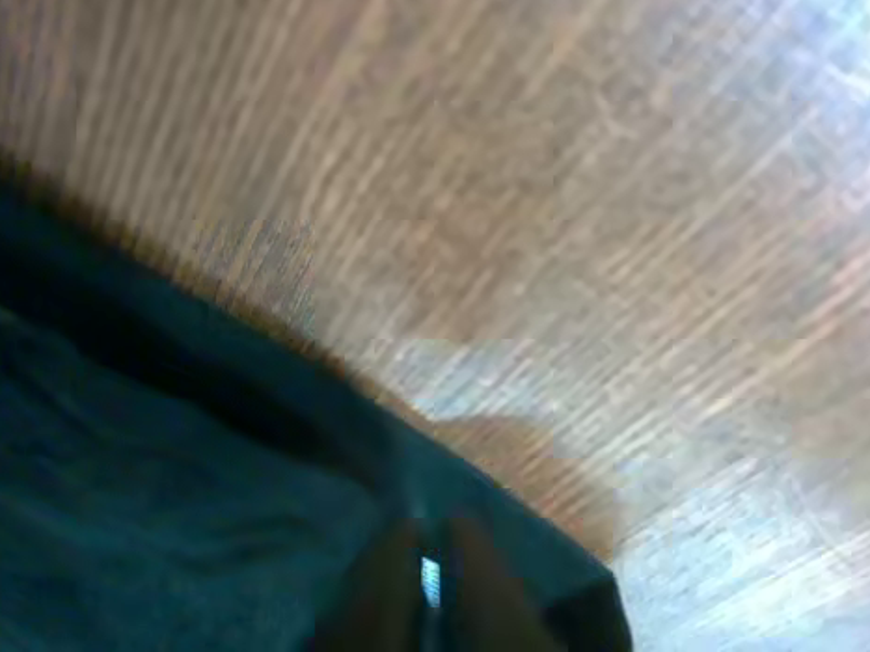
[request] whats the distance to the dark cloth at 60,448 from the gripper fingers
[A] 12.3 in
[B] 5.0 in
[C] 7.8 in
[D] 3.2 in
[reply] D
